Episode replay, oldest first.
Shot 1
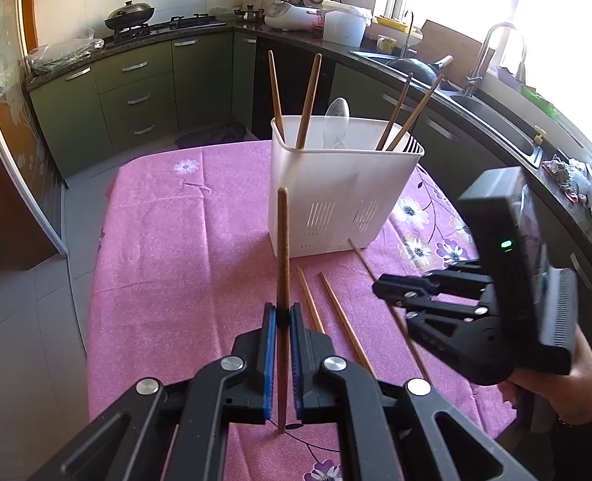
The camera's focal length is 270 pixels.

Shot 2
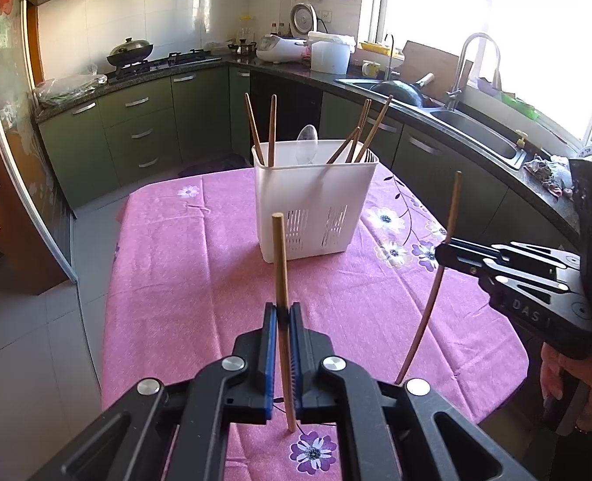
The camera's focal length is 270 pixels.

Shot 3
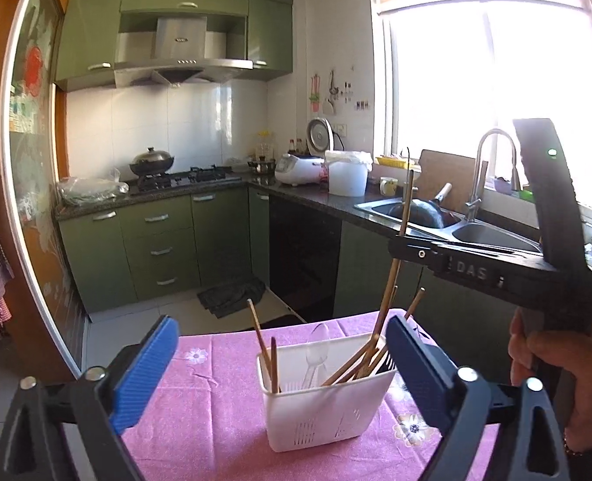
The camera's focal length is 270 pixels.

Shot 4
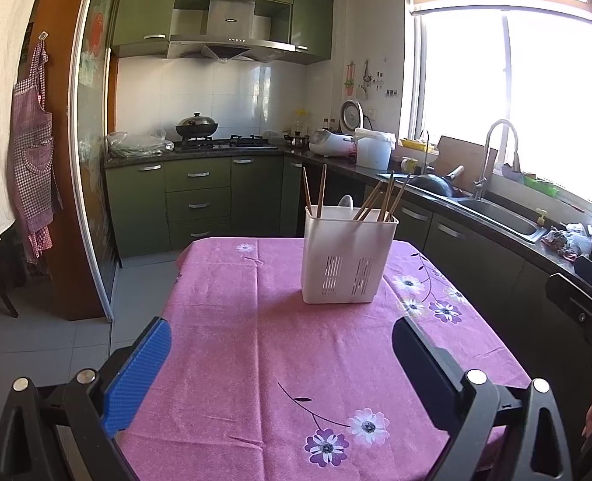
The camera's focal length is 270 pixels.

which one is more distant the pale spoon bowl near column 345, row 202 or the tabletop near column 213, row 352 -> the pale spoon bowl
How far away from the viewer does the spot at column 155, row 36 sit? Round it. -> 1.25 meters
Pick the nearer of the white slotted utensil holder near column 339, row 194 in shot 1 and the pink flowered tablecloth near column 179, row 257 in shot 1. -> the white slotted utensil holder
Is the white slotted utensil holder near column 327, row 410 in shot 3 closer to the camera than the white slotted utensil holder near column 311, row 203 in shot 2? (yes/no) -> yes
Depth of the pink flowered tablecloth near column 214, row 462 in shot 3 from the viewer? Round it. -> 0.25 meters
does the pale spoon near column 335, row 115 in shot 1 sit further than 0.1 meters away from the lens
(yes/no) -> yes
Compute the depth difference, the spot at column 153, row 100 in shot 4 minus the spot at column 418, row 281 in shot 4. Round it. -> 1.21 meters
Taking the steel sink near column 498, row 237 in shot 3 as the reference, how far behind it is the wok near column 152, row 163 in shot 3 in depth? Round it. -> 0.61 meters
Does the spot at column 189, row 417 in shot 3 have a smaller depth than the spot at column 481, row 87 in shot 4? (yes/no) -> yes
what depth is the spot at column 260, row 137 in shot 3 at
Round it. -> 2.25 meters
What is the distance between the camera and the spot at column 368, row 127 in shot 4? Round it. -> 1.84 meters
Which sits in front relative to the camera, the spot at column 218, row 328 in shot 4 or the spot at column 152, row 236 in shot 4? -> the spot at column 218, row 328 in shot 4
